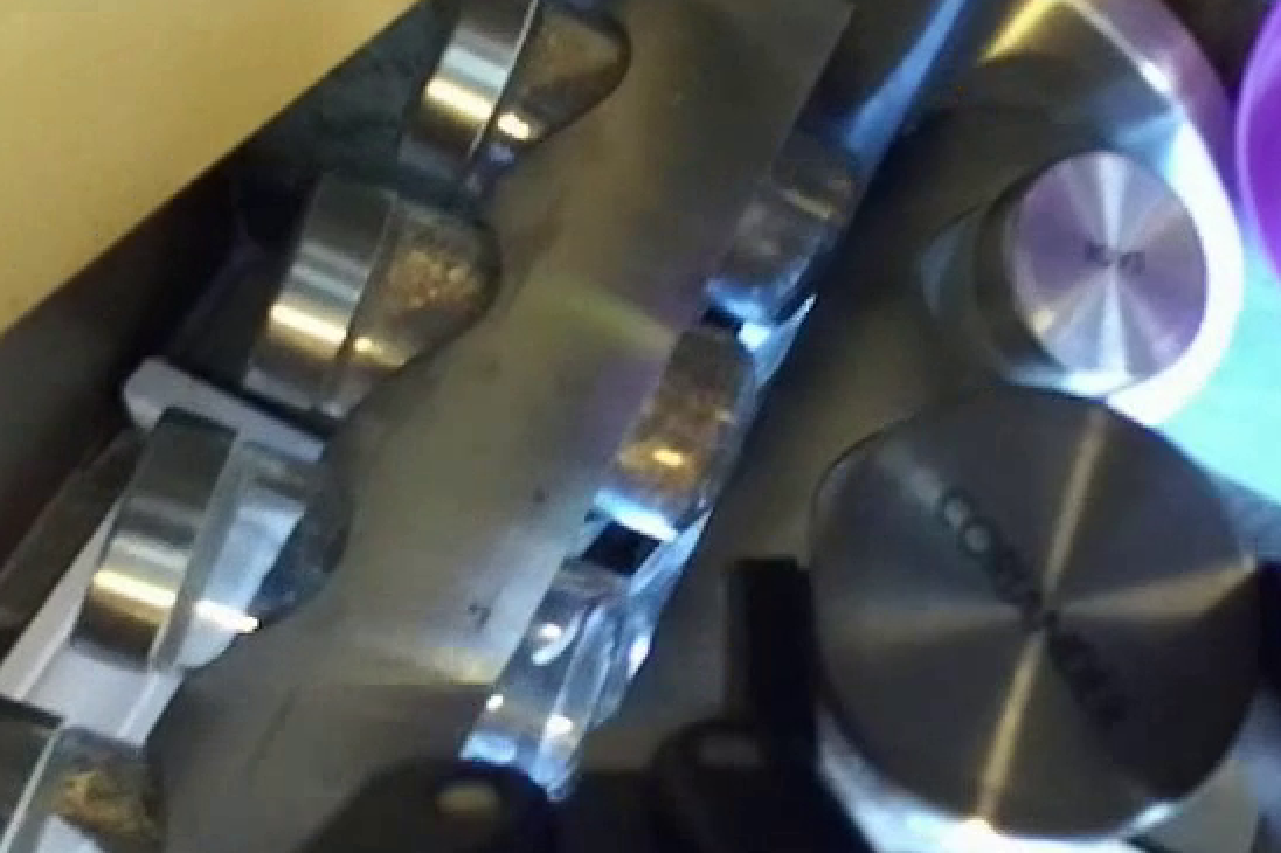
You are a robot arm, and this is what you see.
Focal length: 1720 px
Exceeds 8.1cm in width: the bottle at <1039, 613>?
No
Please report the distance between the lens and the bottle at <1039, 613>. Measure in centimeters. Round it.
That's 15cm.
